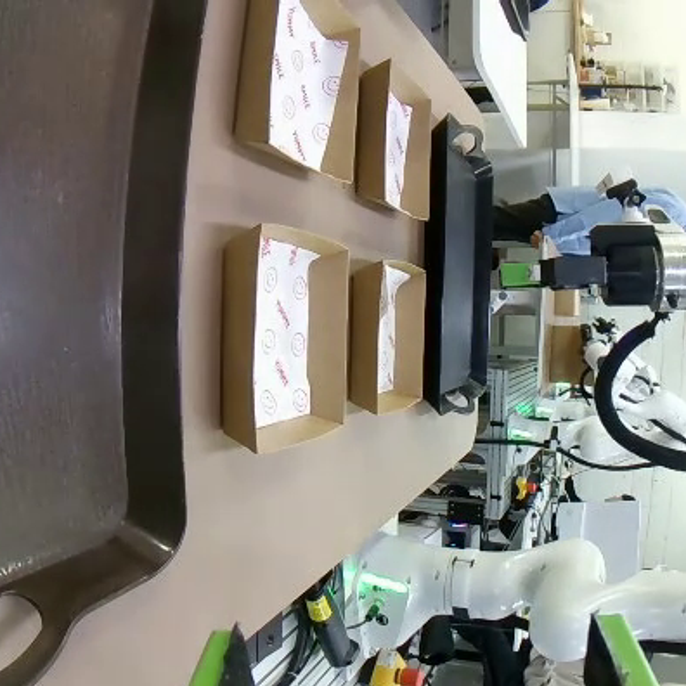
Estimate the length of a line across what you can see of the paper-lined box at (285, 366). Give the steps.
Physical span ≈ 15.5 cm
Edges: (285, 227), (285, 446)
Span in pixels = 446 − 227 = 219 px
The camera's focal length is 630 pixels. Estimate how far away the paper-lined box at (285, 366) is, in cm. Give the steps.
Depth = focal length × physical span / span in pixels = 630 × 15.5 / 219 = 44.6 cm
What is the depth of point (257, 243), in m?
0.375
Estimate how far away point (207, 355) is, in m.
0.376
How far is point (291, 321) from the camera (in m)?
0.461
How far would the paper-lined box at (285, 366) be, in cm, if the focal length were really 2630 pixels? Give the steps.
Depth = focal length × physical span / span in pixels = 2630 × 15.5 / 219 = 186.1 cm
